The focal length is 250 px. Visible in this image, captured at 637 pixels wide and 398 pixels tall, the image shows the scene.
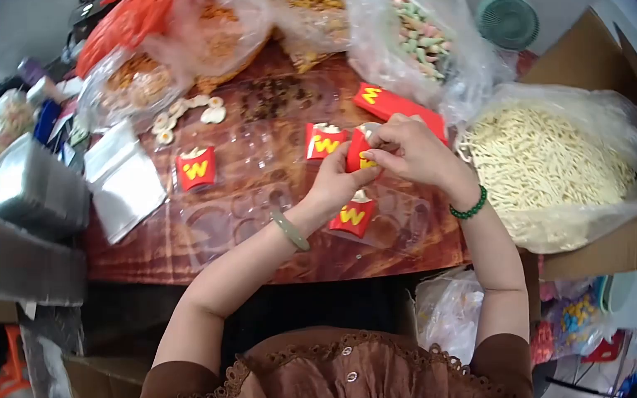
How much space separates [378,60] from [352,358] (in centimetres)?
52.3

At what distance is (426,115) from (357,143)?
26.9cm

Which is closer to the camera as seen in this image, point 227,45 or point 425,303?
point 227,45

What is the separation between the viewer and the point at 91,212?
1.262ft

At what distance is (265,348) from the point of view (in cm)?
23.3

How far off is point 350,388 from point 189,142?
1.655ft

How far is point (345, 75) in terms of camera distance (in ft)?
1.815

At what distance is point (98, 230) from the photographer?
0.380m

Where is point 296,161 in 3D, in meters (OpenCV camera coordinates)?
(-0.040, -0.069, 0.466)

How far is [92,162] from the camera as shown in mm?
425

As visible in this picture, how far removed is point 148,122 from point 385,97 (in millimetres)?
513

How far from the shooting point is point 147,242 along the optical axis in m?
0.405

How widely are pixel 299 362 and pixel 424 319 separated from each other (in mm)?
643

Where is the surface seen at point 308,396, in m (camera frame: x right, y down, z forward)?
(-0.008, 0.179, 0.179)

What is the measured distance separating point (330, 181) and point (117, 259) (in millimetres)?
447

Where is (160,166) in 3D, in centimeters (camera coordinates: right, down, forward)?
(-31.9, -7.1, 44.3)

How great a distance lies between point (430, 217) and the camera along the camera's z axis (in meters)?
0.463

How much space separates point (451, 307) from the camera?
0.662 m

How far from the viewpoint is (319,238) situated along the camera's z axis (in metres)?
0.442
